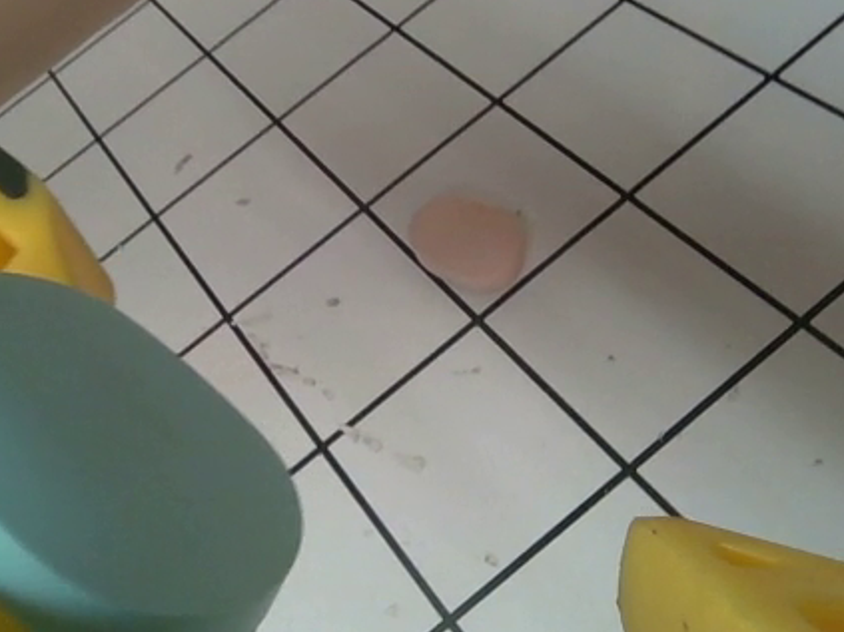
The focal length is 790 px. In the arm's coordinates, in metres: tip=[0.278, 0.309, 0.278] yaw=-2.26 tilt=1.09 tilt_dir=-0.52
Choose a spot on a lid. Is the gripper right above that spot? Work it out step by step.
Lid: pixel (70, 455)
Going straight down, the gripper lands at: (326, 564)
Error right in the picture ≈ -0.021 m
Error up in the picture ≈ 0.008 m
Picture right, in the arm's axes = (cos(yaw), sin(yaw)) = (cos(-2.26), sin(-2.26)) = (-0.636, -0.772)
Picture up, in the arm's axes = (-sin(yaw), cos(yaw)) = (0.772, -0.636)
Move = error right · picture right + error up · picture up = -0.021 · (-0.636, -0.772) + 0.008 · (0.772, -0.636) = (0.020, 0.011) m
Goal = tip + move = (0.278, 0.309) + (0.020, 0.011) = (0.298, 0.320) m
Distance to move = √(0.020² + 0.011²) = 0.023 m
Lined up (within 0.02 m)? 0.023 ≥ 0.02, so no
